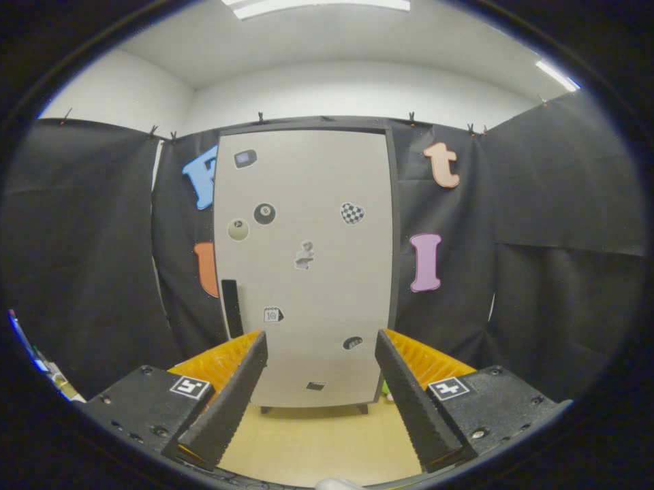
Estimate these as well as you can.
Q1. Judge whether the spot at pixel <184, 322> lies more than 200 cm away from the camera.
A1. no

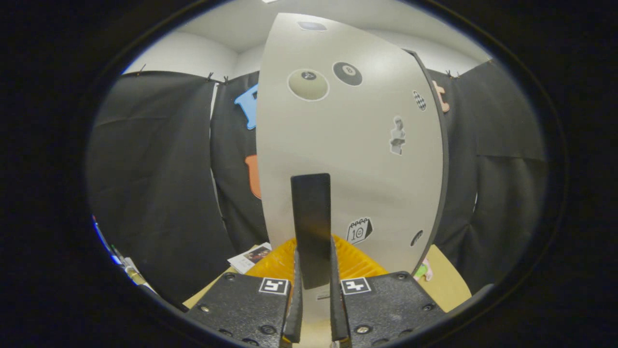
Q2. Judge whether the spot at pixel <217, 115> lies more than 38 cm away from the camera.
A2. yes

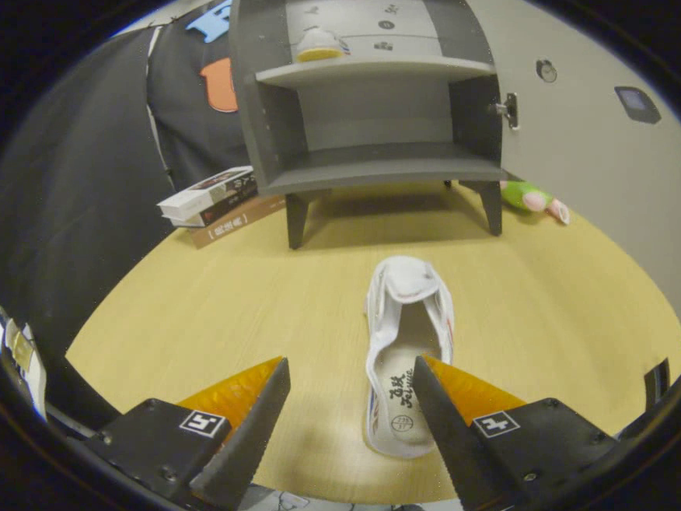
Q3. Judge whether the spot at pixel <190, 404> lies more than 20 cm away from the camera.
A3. no

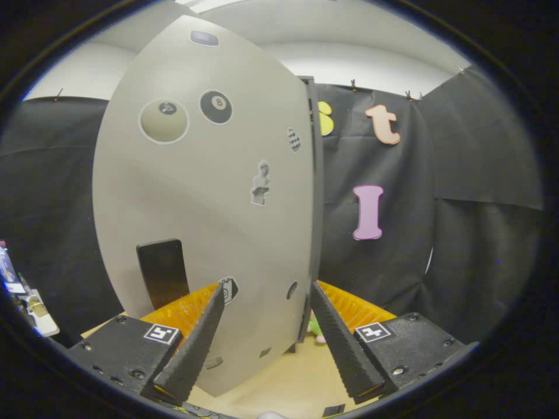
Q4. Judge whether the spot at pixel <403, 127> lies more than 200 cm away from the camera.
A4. no

